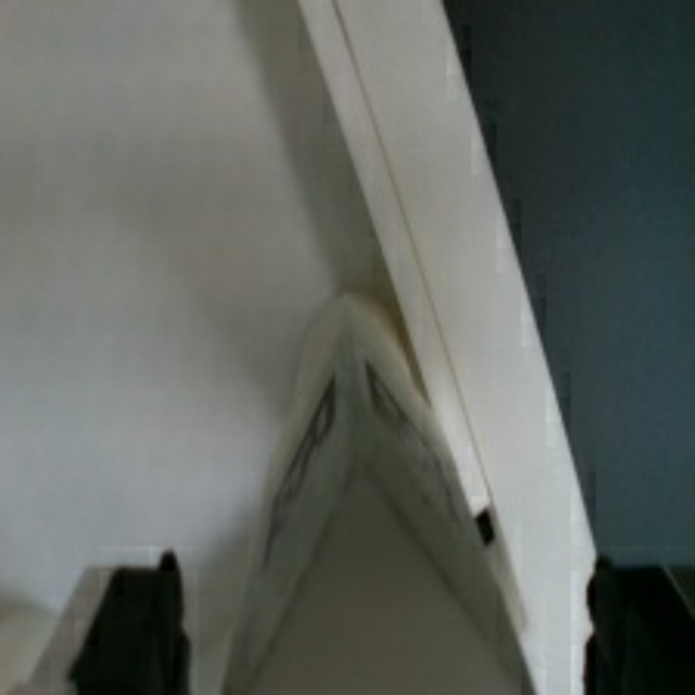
Question: Can you tell how far pixel (x=659, y=212) is from the camera?
A. 233 mm
B. 365 mm
C. 95 mm
D. 149 mm
Answer: D

Question: the depth at pixel (x=513, y=97)?
A. 143 mm
B. 254 mm
Answer: A

Question: Pixel (x=97, y=169) is less than 300 mm from camera, true?
A. Yes
B. No
Answer: A

Question: How far is it from pixel (x=594, y=352) over to pixel (x=231, y=342)?
A. 215 mm
B. 58 mm
C. 411 mm
D. 112 mm
Answer: D

